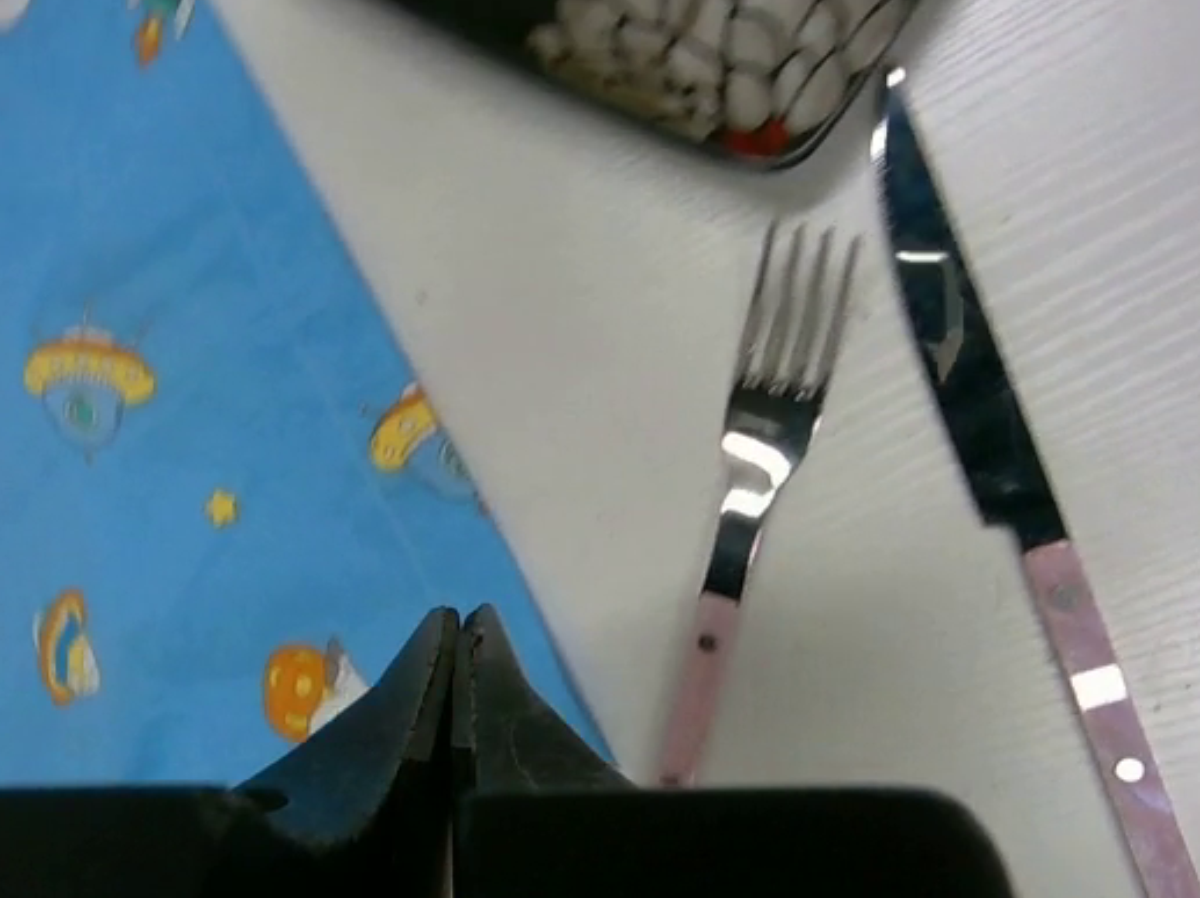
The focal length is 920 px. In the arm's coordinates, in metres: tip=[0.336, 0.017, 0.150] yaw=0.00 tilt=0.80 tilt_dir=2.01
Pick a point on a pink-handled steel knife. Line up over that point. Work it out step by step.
Pink-handled steel knife: pixel (943, 305)
Going straight down, the gripper lands at: (652, 509)
Offset right in the image ~ 0.072 m
Offset up in the image ~ 0.055 m
Image right, in the arm's axes = (cos(yaw), sin(yaw)) = (cos(0.00), sin(0.00)) = (1.000, 0.000)
Image up, in the arm's axes = (-sin(yaw), cos(yaw)) = (0.000, 1.000)
Move = offset right * image right + offset up * image up = 0.072 * (1.000, 0.000) + 0.055 * (0.000, 1.000) = (0.072, 0.055) m
New position = tip + move = (0.336, 0.017) + (0.072, 0.055) = (0.408, 0.072) m
Distance to move = sqrt(0.072**2 + 0.055**2) = 0.091 m
Lined up to begin with (within 0.02 m)? 0.091 >= 0.02, so no
